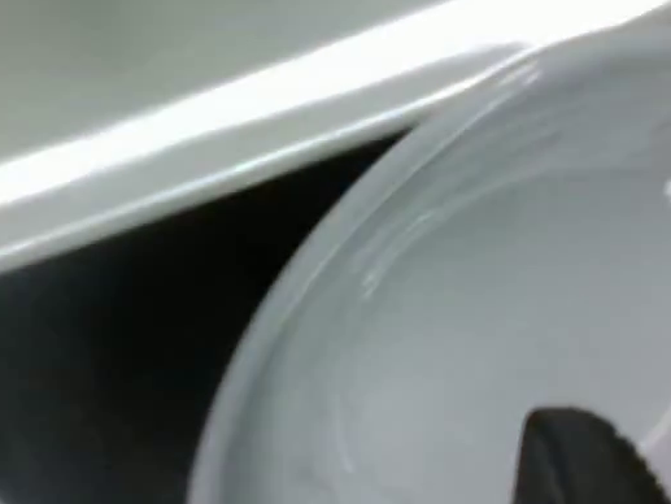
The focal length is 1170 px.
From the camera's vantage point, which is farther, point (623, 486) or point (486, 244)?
point (486, 244)

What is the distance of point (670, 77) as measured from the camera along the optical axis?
17.8 cm

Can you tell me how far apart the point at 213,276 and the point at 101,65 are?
0.041 m

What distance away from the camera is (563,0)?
0.177 metres

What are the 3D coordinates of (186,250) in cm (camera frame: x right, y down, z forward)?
(-2.3, 0.0, 18.3)

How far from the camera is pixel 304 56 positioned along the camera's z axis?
17.2 centimetres

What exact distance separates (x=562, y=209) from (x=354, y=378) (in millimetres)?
45

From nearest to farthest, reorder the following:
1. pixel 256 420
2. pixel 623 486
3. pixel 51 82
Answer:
pixel 623 486, pixel 51 82, pixel 256 420

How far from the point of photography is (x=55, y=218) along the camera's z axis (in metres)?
0.172

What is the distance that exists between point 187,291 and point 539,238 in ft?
0.197

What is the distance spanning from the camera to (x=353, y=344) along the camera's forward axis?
0.202m

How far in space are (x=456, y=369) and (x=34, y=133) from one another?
0.286 feet

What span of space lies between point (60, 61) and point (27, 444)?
6.8 cm

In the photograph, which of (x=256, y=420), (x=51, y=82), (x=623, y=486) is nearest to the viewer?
(x=623, y=486)

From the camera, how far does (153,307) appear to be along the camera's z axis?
187mm

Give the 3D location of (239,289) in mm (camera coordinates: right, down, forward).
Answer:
(-15, 6, 190)

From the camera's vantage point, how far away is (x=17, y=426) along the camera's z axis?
0.190 meters

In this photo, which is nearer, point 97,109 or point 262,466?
point 97,109

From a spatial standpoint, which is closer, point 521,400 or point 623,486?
point 623,486

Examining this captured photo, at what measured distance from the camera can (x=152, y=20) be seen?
0.534 feet

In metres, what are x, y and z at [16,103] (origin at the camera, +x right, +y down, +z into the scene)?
(-0.045, -0.021, 0.162)

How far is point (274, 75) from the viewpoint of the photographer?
0.172 metres

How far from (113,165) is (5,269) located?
0.90 inches
